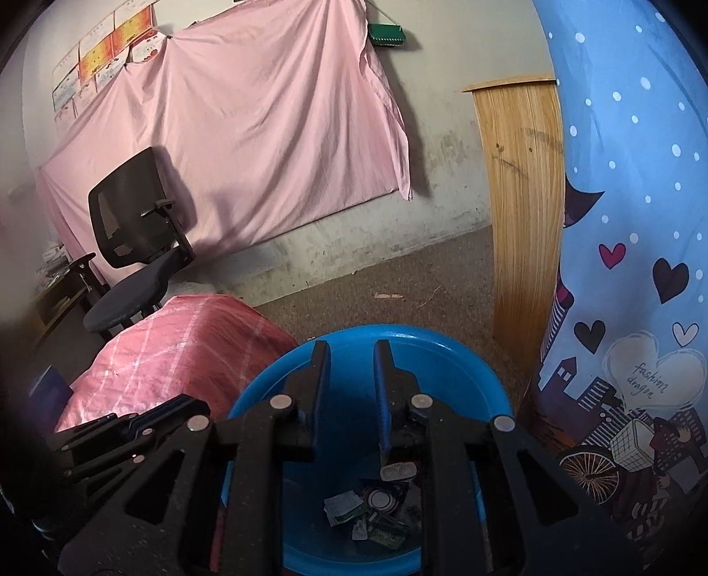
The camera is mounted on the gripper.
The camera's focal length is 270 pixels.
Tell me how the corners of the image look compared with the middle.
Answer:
Darker, with some blur at lower left.
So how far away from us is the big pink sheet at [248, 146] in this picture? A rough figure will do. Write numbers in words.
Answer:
nine hundred seventy-three millimetres
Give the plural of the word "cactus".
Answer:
Cacti or cactuses.
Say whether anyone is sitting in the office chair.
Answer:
No, it's empty.
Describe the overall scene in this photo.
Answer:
Two black gripper jaws reach over a round blue tub with a few small items at the bottom. Around it are a black office chair, a pink sheet hung on a stained wall, a wooden panel and a blue curtain printed with hearts. The room looks tilted from this camera angle.
